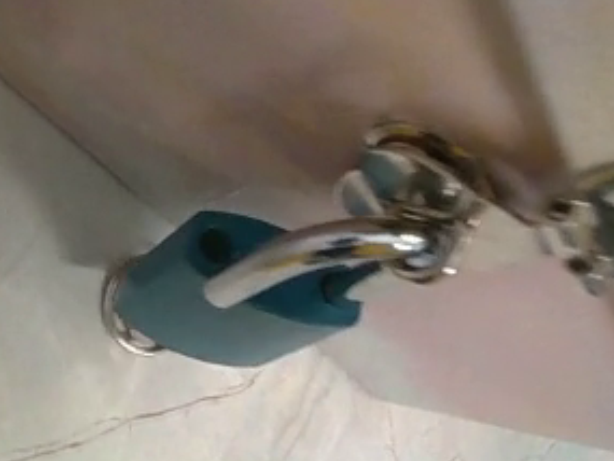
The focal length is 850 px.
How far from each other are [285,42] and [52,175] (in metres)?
0.054

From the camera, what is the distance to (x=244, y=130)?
0.094 meters

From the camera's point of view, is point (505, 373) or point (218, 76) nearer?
point (218, 76)

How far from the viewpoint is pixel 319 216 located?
0.107 meters

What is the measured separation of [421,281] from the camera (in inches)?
3.37

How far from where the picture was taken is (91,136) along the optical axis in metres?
0.114

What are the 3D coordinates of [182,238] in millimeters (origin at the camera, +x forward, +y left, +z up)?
(101, 15, -1)

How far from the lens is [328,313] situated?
106 mm

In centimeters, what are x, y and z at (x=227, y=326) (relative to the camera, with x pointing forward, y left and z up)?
(10.8, 1.0, -1.2)

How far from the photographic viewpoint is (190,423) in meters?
0.146

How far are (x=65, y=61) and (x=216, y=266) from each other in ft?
0.097

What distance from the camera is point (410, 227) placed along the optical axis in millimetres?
81

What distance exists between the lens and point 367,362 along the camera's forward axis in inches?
6.77

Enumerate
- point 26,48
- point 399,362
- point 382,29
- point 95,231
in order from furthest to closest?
point 399,362
point 95,231
point 26,48
point 382,29

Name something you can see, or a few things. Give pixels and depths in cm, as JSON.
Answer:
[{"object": "padlock", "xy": [229, 294], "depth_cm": 9.5}, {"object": "metal clasp", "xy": [412, 188], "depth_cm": 8.0}]

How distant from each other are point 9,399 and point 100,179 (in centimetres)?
3.3

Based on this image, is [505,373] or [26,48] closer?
[26,48]

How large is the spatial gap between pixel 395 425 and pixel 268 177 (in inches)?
5.02
